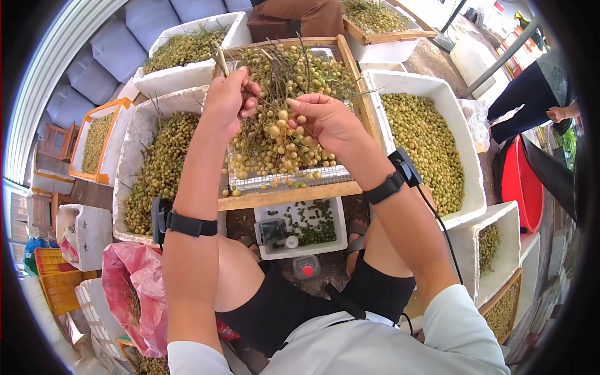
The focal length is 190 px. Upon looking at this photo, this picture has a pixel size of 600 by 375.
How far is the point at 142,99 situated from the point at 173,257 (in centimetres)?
102.8

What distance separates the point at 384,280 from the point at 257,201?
387 mm

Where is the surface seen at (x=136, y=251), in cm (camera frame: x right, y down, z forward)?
(-44.8, 18.6, 37.3)

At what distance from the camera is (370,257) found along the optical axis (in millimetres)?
382

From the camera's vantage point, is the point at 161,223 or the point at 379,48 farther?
the point at 379,48

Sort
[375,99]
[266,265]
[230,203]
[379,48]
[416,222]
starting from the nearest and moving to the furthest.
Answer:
[416,222]
[266,265]
[230,203]
[375,99]
[379,48]

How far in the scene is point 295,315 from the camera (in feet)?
1.195

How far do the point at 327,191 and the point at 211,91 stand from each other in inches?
12.89

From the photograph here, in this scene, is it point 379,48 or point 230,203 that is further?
point 379,48

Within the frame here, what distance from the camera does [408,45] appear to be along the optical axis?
767 millimetres

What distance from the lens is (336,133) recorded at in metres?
0.273

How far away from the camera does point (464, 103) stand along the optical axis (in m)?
0.536

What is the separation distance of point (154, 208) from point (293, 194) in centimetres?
29.9

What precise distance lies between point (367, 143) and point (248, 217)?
24.55 inches

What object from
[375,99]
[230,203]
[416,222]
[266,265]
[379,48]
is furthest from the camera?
[379,48]

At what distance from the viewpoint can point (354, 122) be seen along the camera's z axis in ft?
0.837

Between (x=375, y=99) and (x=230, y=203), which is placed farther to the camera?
(x=375, y=99)

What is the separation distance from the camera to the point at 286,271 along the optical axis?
28.65 inches

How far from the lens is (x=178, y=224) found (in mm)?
201

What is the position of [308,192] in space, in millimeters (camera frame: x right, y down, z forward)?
(30, 16, 448)

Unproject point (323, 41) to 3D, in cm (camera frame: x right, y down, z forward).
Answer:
(10.1, -52.5, 55.1)

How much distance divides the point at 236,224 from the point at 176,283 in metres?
0.580

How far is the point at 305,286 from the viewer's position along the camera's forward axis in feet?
2.331
